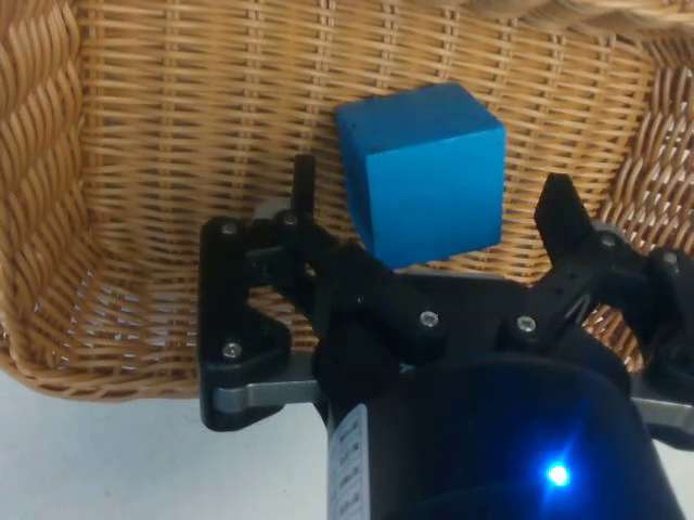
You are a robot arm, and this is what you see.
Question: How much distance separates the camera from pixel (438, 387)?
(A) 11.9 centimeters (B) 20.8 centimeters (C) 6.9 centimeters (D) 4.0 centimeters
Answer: (A) 11.9 centimeters

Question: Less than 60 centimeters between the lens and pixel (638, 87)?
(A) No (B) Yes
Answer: (B) Yes

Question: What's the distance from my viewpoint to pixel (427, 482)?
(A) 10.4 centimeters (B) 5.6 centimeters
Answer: (A) 10.4 centimeters

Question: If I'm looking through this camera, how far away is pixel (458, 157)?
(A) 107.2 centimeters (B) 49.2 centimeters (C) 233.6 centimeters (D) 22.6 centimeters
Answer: (D) 22.6 centimeters

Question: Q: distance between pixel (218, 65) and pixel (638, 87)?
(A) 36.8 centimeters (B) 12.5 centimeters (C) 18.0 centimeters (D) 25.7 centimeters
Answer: (C) 18.0 centimeters

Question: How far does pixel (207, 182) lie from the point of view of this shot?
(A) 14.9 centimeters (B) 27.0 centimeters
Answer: (B) 27.0 centimeters

